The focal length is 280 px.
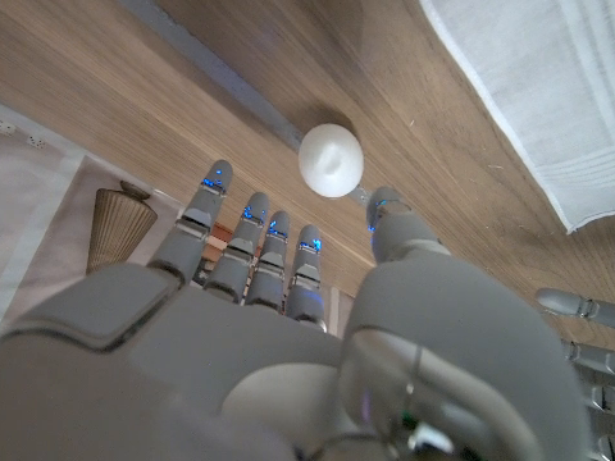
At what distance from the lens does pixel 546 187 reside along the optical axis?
0.213 metres

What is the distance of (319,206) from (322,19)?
0.189m

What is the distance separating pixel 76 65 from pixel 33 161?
17.2 cm

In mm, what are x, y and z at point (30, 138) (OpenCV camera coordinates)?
(-328, -100, 306)

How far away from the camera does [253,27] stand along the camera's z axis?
0.159 meters

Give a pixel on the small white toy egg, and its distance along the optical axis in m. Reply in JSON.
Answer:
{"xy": [331, 161], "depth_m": 0.188}

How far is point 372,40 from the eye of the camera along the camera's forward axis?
15.2 centimetres

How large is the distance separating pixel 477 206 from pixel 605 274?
15.5cm

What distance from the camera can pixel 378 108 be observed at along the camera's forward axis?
18.8 centimetres

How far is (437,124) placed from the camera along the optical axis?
18.9cm

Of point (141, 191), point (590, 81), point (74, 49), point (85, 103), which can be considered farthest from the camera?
point (141, 191)

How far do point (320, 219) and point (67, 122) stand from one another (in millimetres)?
303

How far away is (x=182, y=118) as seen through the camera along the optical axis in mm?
241

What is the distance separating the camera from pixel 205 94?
21.0cm

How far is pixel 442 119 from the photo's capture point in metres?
0.185

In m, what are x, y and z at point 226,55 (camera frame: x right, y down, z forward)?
(-0.052, -0.101, 0.177)

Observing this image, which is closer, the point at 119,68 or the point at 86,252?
the point at 119,68

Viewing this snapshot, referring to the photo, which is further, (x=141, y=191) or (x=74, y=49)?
(x=141, y=191)
